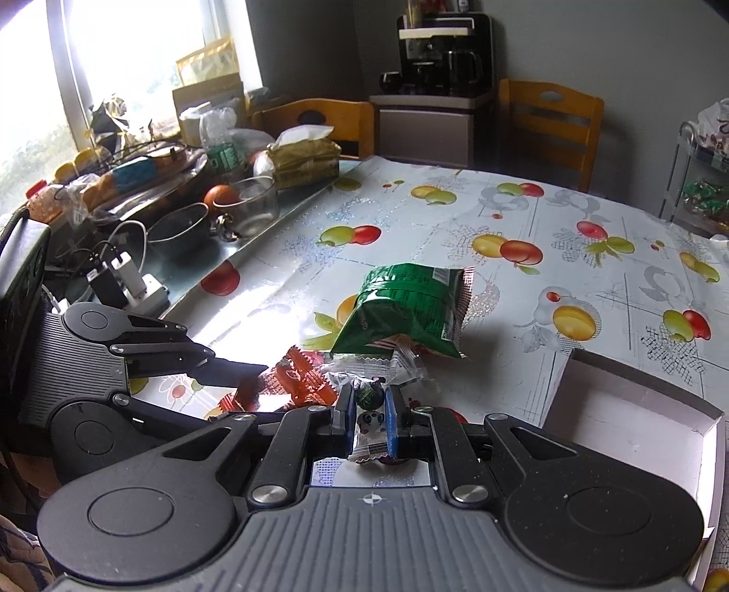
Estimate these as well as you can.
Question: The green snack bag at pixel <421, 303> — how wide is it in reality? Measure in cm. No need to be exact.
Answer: Around 7 cm, I'd say.

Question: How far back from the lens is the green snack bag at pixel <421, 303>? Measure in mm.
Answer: 285 mm from the camera.

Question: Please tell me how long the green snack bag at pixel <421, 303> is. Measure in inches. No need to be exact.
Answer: I'd say 4 in.

